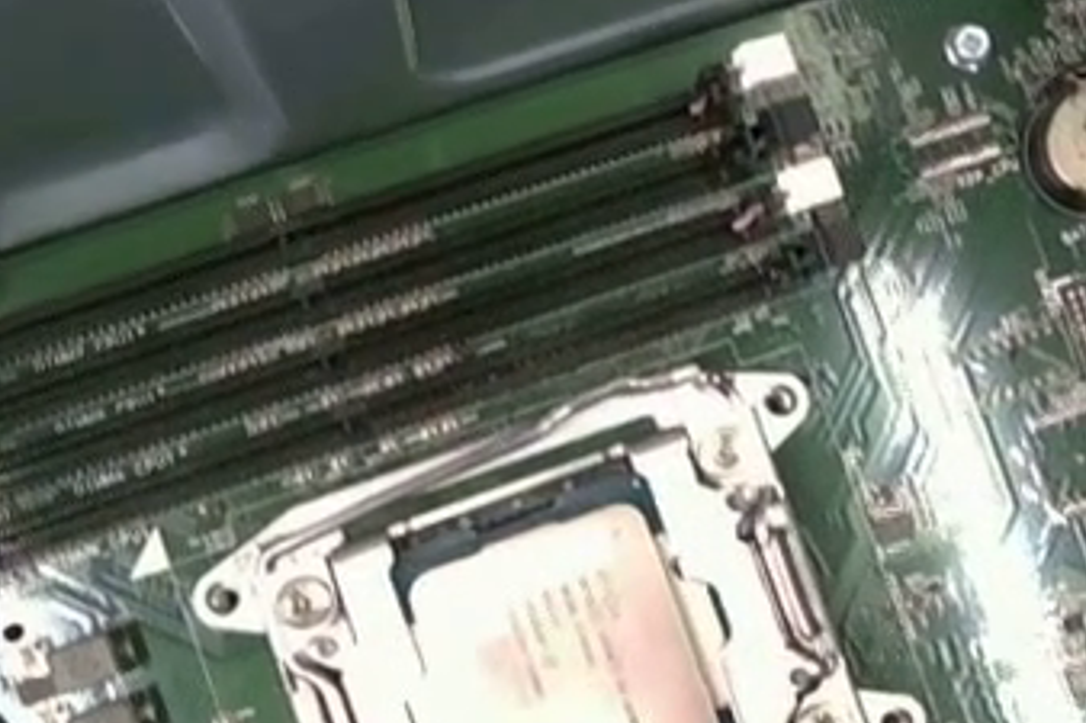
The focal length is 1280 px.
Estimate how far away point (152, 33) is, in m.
0.157
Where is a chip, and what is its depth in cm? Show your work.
Pixel: (554, 644)
Edges: (424, 718), (685, 626)
Span in pixels = sqrt((685 - 424)^2 + (718 - 626)^2) = 277 px
Real span ≈ 4.2 cm
Depth = focal length * real span / span in pixels = 1280 * 4.2 / 277 = 19.4 cm
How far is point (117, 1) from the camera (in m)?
0.147
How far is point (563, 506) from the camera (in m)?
0.202
